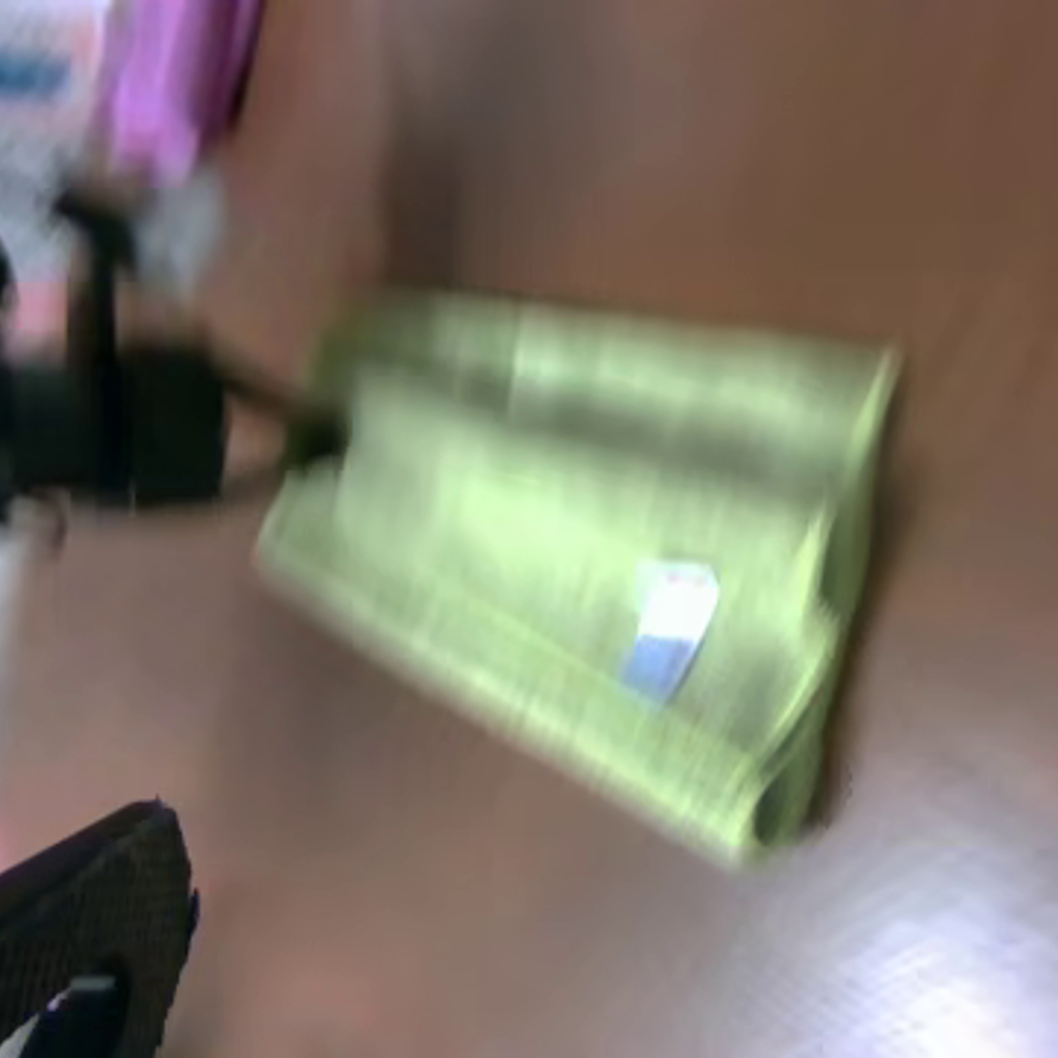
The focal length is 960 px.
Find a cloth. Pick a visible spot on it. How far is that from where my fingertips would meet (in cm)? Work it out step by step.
Where the fingertips would meet: pixel (624, 875), depth ≈ 9.5 cm
Cloth: pixel (598, 456), depth ≈ 28.7 cm
Ahead = object depth - fingertip depth = 28.7 - 9.5 = 19.2 cm
Right of the fingertips ≈ -0.8 cm
Down from the fingertips ≈ -5.5 cm
Straight-line distance = sqrt(ahead^2 + right^2 + down^2) = sqrt(19.2^2 + (-0.8)^2 + (-5.5)^2) = 20.0 cm
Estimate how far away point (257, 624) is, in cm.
47.9
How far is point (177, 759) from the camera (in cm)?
56.0
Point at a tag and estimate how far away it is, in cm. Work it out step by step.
Position in the image: (683, 589)
Edges: (653, 697), (687, 566)
Span in pixels = sqrt((687 - 653)^2 + (697 - 566)^2) = 135 px
Actual span ≈ 3.7 cm
Distance from the camera = focal length * actual span / span in pixels = 960 * 3.7 / 135 = 26.3 cm
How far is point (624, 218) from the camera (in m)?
0.285
